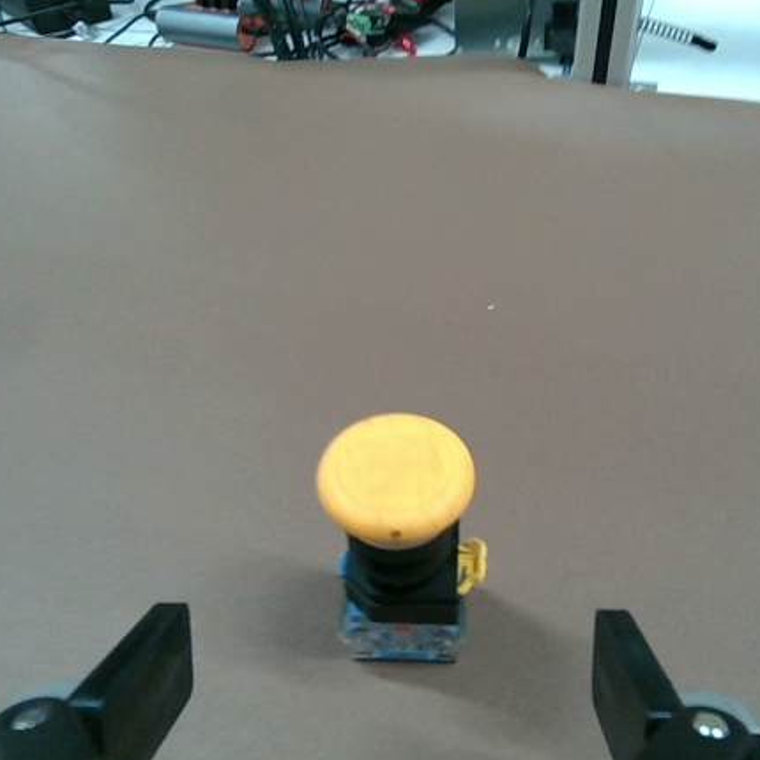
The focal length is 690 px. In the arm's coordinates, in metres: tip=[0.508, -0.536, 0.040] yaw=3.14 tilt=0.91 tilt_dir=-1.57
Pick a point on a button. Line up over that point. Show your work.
Button: at (396, 509)
Going straight down, the gripper lands at: (404, 720)
Gap right in the image ≈ 0.002 m
Gap up in the image ≈ 0.021 m
Image right, in the arm's axes = (cos(yaw), sin(yaw)) = (cos(3.14), sin(3.14)) = (-1.000, 0.002)
Image up, in the arm's axes = (-sin(yaw), cos(yaw)) = (-0.002, -1.000)
Move = gap right · image right + gap up · image up = 0.002 · (-1.000, 0.002) + 0.021 · (-0.002, -1.000) = (-0.002, -0.021) m
Goal = tip + move = (0.508, -0.536) + (-0.002, -0.021) = (0.506, -0.557) m
Length of the move = √((-0.002)² + (-0.021)²) = 0.021 m
Lined up already (within 0.02 m)? 0.021 ≥ 0.02, so no
